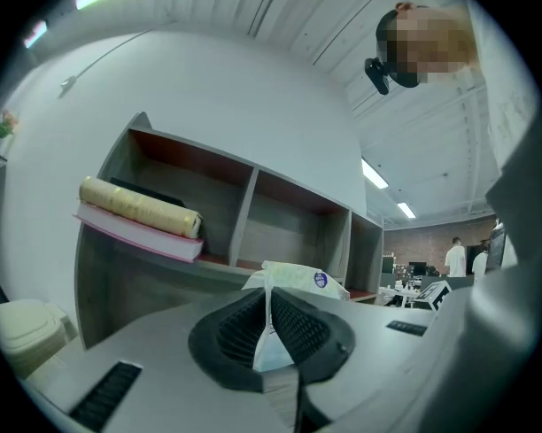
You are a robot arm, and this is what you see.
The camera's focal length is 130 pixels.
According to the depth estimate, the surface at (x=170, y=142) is 22.0 centimetres from the camera.
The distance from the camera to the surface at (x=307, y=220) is 47.2 centimetres.
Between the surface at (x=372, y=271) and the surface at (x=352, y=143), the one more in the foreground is the surface at (x=372, y=271).
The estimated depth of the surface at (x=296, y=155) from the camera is 50.8 centimetres.
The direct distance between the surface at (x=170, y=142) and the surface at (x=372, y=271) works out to 78.2 centimetres.
